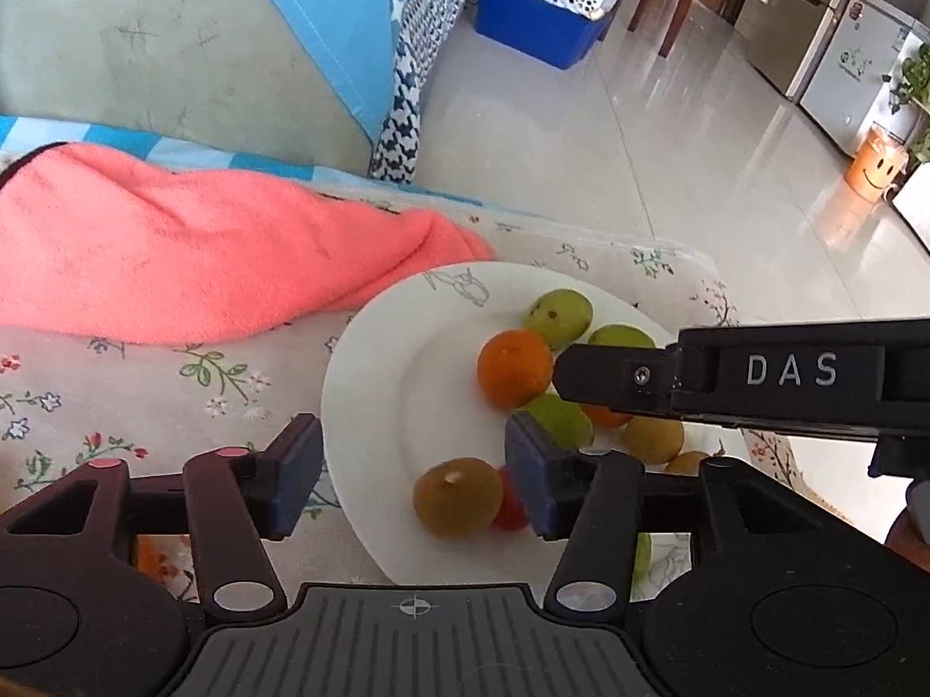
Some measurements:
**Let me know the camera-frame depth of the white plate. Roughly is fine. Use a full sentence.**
The camera sees the white plate at a depth of 25 cm.

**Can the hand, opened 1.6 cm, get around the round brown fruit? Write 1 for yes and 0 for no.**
0

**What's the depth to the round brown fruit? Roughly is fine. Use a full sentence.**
The camera depth at the round brown fruit is 19 cm.

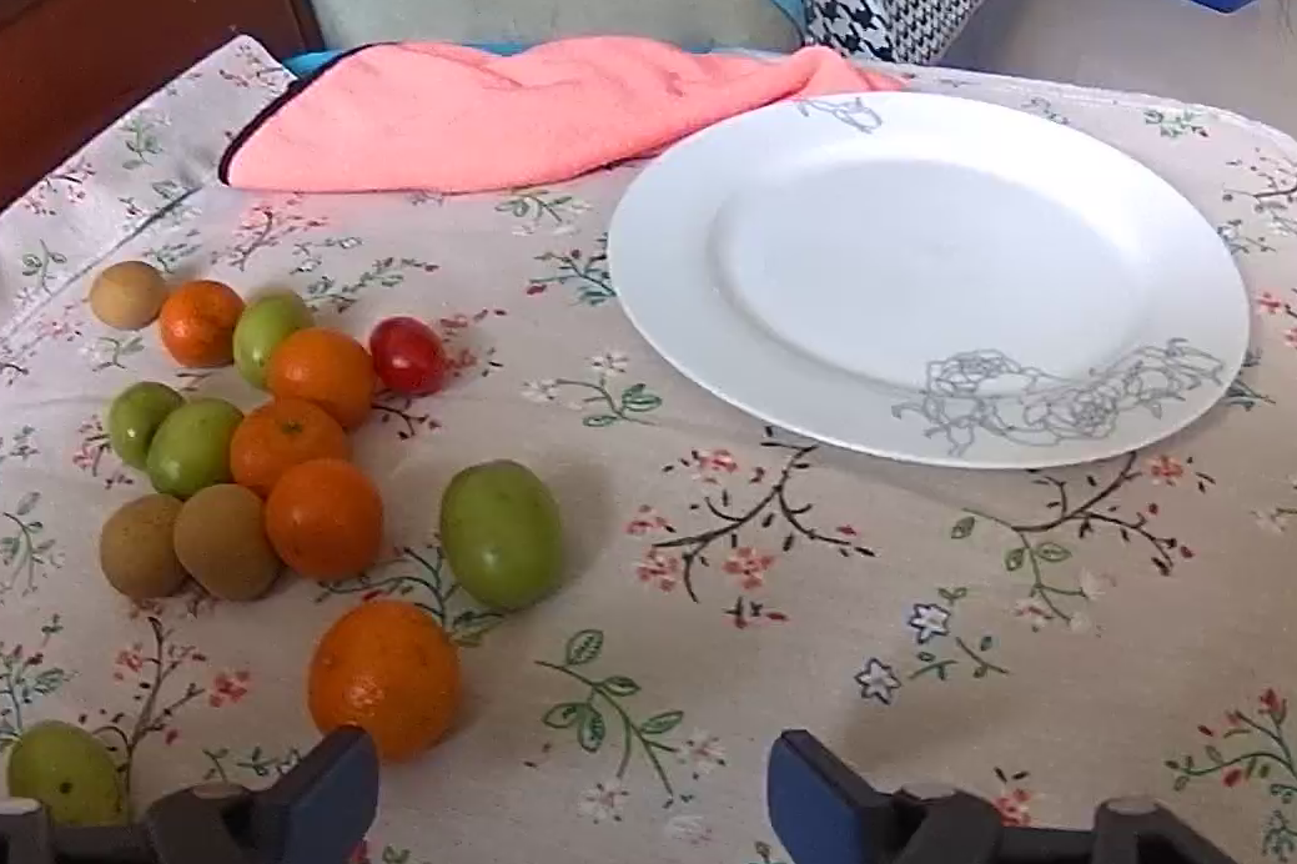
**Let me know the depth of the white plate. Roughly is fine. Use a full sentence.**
The camera sees the white plate at a depth of 26 cm.

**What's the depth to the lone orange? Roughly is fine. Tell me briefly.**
The camera depth at the lone orange is 18 cm.

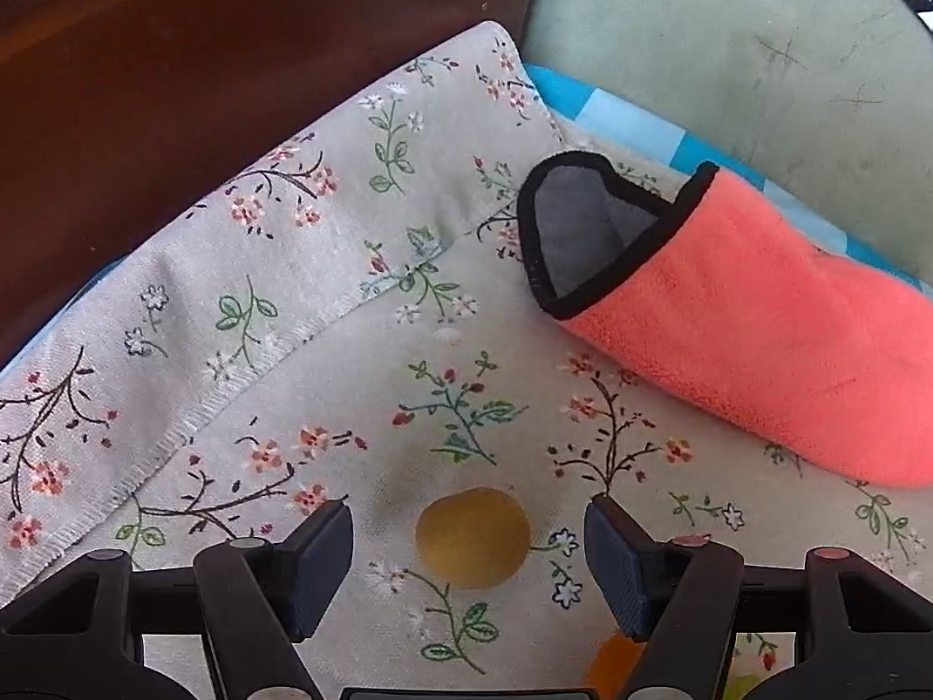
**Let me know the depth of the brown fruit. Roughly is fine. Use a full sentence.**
The camera sees the brown fruit at a depth of 17 cm.

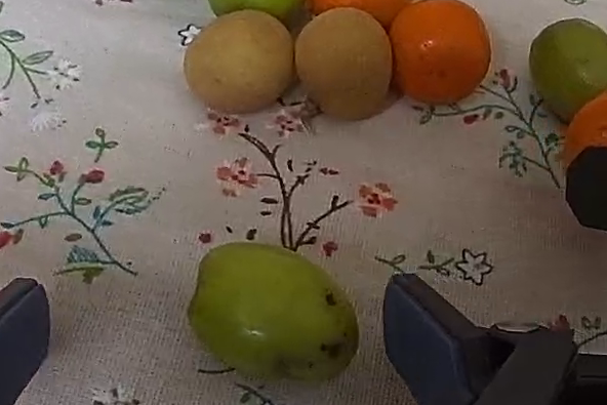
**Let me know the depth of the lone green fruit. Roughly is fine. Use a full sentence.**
The camera sees the lone green fruit at a depth of 15 cm.

